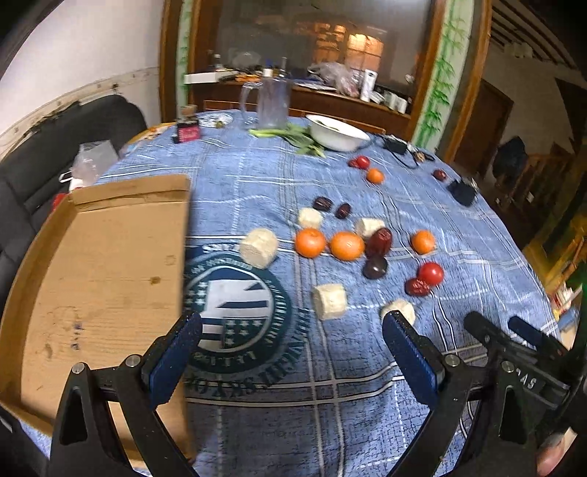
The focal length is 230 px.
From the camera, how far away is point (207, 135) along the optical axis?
1.559 ft

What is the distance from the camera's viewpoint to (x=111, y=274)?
0.174 m

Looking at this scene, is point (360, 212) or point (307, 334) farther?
point (360, 212)

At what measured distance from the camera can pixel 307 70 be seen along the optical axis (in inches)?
36.32

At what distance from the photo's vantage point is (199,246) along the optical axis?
231 mm

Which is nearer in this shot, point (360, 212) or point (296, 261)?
point (296, 261)

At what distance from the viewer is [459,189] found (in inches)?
16.53

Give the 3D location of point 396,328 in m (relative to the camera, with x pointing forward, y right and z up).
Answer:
(0.093, 0.049, -0.038)

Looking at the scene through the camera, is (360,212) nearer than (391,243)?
No

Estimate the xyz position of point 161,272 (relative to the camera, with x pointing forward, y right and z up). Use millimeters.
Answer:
(194, -128, -25)

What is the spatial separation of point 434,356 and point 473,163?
5146 millimetres

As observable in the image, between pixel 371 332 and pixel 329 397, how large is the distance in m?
0.070

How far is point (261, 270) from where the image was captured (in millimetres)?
219

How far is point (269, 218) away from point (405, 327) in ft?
0.715

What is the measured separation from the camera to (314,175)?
377 mm

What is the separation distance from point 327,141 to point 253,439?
508mm

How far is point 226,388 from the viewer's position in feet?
0.450
